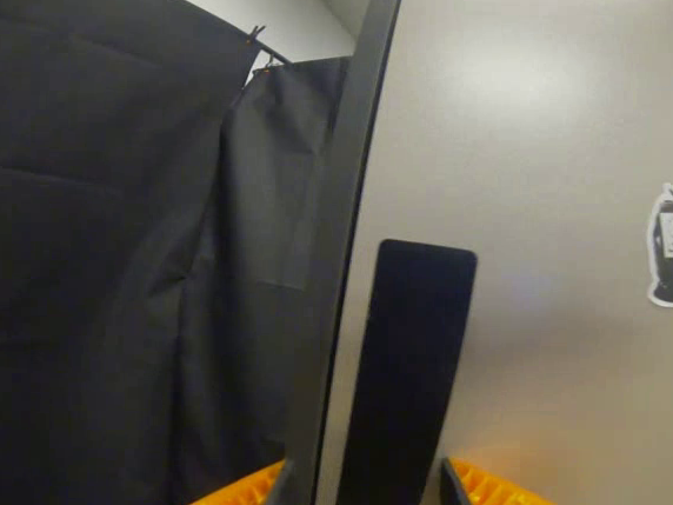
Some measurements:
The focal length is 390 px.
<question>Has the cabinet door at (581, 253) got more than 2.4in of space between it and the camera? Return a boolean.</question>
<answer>True</answer>
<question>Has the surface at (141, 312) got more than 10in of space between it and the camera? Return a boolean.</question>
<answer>True</answer>
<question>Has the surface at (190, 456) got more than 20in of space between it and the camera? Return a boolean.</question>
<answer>True</answer>
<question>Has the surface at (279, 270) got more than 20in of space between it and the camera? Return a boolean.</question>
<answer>True</answer>
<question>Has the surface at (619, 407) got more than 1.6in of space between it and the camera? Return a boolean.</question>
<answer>True</answer>
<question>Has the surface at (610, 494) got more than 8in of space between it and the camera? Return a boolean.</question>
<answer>False</answer>
